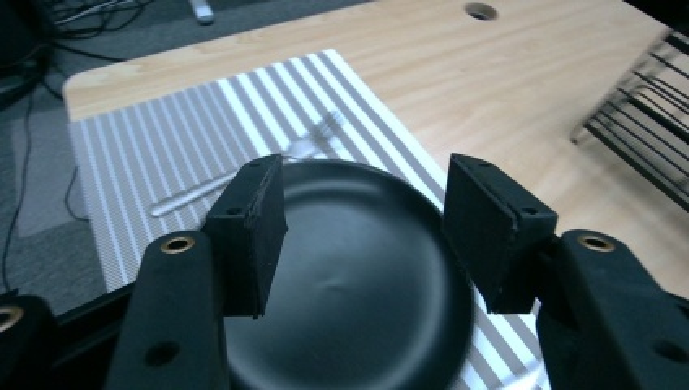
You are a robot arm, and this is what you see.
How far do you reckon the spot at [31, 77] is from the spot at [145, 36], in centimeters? Approx. 43.4 cm.
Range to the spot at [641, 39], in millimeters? Approx. 510 mm.
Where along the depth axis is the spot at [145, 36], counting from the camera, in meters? Approx. 1.475 m.
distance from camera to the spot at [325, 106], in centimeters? Approx. 38.1 cm.
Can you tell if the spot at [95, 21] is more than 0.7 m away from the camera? Yep.
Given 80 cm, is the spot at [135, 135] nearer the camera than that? Yep.
